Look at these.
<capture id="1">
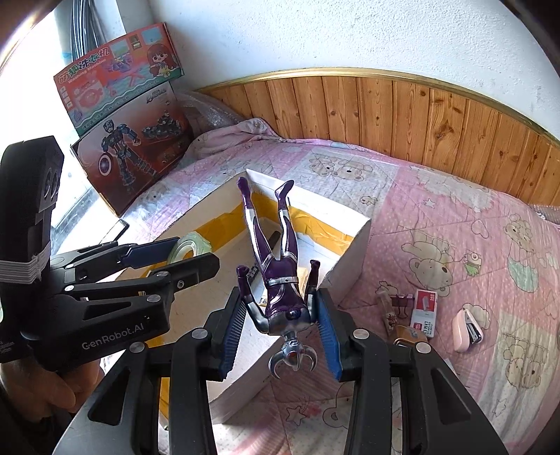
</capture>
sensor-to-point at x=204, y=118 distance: 0.63 meters
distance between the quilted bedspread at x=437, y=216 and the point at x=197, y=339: 0.42 meters
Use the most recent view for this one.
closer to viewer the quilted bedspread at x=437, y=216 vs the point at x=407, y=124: the quilted bedspread at x=437, y=216
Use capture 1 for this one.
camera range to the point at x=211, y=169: 0.60 meters
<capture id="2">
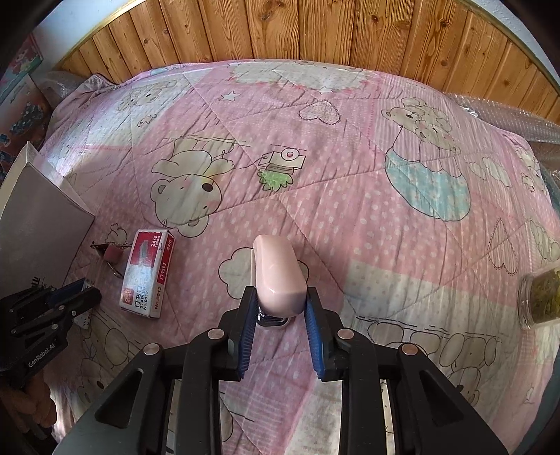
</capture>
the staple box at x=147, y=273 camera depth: 0.13 meters
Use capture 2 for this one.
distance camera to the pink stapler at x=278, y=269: 0.12 meters
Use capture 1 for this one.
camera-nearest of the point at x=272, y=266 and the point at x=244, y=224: the point at x=272, y=266
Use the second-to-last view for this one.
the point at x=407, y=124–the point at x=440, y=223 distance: 0.24 meters
